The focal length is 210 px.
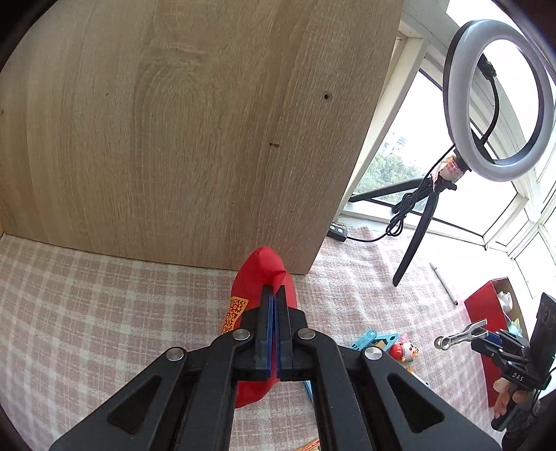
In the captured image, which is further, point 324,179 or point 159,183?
point 324,179

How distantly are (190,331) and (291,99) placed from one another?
0.234 m

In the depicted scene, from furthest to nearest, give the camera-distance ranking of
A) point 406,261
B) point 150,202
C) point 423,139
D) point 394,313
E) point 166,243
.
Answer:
1. point 423,139
2. point 406,261
3. point 394,313
4. point 166,243
5. point 150,202

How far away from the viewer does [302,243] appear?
25.2 cm

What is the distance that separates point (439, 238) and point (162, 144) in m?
0.647

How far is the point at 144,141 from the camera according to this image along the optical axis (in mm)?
153

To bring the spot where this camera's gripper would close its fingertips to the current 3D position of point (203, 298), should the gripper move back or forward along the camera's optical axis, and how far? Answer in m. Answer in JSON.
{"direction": "forward", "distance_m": 0.083}

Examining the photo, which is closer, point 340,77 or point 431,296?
point 340,77

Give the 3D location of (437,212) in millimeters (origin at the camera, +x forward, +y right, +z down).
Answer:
(493, 481, -67)

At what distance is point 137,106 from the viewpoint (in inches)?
5.19

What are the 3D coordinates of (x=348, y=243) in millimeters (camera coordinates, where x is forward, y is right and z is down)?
(340, 122, 12)

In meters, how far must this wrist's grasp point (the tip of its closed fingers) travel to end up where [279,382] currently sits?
0.118

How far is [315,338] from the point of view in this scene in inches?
2.96

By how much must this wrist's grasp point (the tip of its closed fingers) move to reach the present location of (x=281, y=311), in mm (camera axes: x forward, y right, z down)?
(-35, 4, 1)

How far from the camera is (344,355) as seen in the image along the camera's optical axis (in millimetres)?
69

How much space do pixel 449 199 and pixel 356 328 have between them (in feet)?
1.676

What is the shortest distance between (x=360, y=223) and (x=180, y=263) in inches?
12.54

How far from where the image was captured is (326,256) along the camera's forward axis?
305 millimetres

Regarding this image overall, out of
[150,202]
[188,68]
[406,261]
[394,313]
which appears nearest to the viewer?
[188,68]

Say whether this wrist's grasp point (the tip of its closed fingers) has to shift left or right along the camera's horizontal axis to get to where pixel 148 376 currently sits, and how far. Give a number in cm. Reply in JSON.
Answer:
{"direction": "left", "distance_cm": 4.2}

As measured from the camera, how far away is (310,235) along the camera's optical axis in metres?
0.246

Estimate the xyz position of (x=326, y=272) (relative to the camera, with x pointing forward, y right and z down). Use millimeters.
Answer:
(284, 71, 51)

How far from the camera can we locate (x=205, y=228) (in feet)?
0.720

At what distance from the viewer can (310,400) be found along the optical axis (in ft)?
0.540

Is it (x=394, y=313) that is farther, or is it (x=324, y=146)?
(x=394, y=313)

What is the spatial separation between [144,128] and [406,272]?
433 millimetres

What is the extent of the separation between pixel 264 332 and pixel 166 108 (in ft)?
0.598
